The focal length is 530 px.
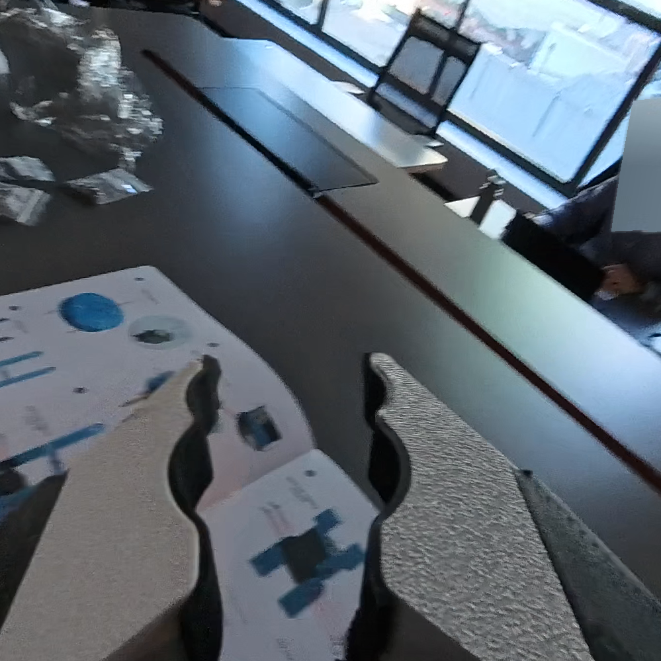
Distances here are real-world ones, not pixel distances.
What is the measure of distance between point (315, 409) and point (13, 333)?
19.6 centimetres

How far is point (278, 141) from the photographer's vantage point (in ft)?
2.199

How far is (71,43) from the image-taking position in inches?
27.24

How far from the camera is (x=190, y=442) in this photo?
98 mm

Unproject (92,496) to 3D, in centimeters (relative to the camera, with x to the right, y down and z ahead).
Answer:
(-4.0, 2.8, 8.2)

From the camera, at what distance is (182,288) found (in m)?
0.409

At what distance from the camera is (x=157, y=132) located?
0.591 metres

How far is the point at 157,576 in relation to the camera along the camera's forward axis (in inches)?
2.70

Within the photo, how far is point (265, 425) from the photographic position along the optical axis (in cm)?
31.3

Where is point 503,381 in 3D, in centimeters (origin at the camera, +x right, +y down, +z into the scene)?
(13.8, 4.7, 44.3)

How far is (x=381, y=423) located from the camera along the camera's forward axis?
0.105 meters

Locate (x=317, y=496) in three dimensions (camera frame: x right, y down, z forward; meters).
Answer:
(-0.009, 0.099, 0.298)

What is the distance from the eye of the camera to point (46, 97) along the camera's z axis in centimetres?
58.0
